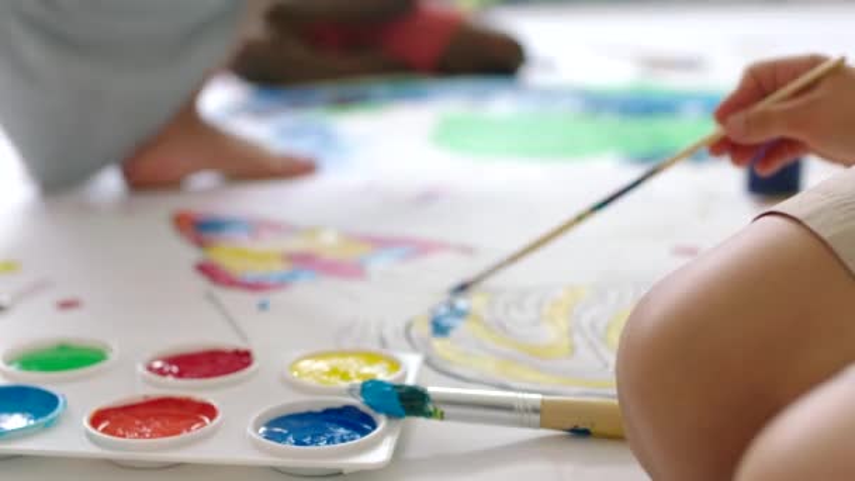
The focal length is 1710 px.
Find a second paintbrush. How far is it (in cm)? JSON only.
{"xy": [492, 407], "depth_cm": 55.2}
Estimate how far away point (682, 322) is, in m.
0.473
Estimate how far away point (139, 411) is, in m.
0.563
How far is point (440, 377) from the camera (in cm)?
61.0
